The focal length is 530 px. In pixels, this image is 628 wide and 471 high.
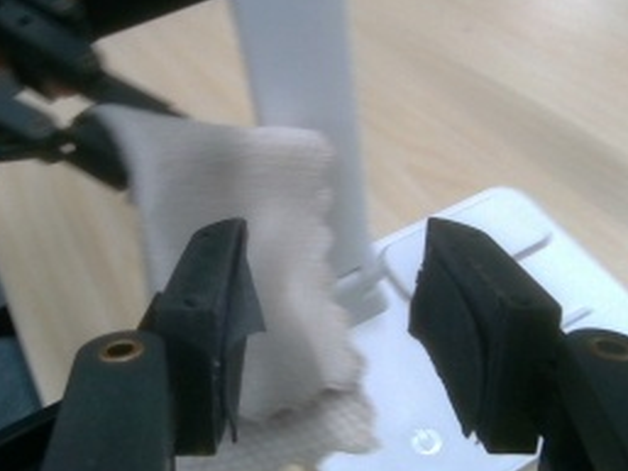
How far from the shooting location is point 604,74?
0.399 m

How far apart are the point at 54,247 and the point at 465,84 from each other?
0.303 metres

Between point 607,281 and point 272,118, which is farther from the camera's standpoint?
point 607,281

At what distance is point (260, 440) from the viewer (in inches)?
5.85

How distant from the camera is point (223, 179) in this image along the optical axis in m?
0.166

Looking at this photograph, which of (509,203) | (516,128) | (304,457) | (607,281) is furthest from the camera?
(516,128)

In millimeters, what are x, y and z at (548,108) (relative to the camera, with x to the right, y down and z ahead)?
(162, -88, 375)

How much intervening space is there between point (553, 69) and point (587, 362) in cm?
39.5

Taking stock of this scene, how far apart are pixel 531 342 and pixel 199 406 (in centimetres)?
4.4

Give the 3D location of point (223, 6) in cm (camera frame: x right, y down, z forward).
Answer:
(-8.4, -21.3, 48.4)

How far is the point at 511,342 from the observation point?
0.071 m

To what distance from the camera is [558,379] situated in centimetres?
6.9

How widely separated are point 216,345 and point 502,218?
0.797ft

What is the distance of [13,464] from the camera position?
62mm

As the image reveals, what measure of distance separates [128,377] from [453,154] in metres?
0.314

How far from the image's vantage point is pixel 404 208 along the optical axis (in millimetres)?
318

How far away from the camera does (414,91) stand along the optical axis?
15.39 inches

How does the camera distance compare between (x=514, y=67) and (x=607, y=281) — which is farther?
(x=514, y=67)

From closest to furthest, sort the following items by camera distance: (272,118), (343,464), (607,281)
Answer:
(272,118) < (343,464) < (607,281)

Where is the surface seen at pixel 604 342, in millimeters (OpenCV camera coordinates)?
(36, 13, 69)

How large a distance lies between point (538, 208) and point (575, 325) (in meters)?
0.089

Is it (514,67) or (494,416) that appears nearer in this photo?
(494,416)

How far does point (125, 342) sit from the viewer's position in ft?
0.220
